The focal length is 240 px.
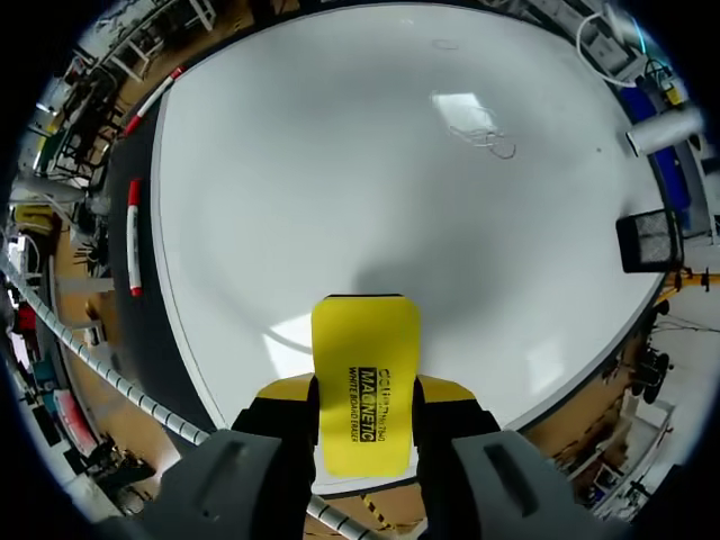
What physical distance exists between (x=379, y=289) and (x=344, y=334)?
0.079 m

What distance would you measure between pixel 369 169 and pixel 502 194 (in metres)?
0.115

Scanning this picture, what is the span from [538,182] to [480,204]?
7.8 centimetres

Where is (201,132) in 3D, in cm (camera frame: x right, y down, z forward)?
(-17.7, -15.5, 17.5)

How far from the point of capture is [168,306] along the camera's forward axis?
172 millimetres

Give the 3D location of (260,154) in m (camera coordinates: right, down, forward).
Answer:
(-0.092, -0.106, 0.174)

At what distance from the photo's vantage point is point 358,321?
96 mm

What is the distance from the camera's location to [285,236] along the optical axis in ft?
0.565

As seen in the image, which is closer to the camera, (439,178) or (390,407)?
(390,407)

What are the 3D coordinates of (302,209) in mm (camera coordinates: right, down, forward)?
(-49, -50, 172)

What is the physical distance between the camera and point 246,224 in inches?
6.80

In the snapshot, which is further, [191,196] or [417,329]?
[191,196]

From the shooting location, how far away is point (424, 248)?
171 millimetres

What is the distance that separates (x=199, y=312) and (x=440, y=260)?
0.208 m

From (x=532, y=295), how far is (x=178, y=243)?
328 millimetres

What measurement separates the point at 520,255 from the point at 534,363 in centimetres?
10.3

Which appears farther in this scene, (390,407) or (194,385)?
(194,385)

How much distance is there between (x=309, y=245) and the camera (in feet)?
0.564

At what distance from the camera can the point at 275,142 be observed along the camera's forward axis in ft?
0.569

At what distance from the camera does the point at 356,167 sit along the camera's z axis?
17.2 centimetres

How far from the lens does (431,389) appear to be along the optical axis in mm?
86
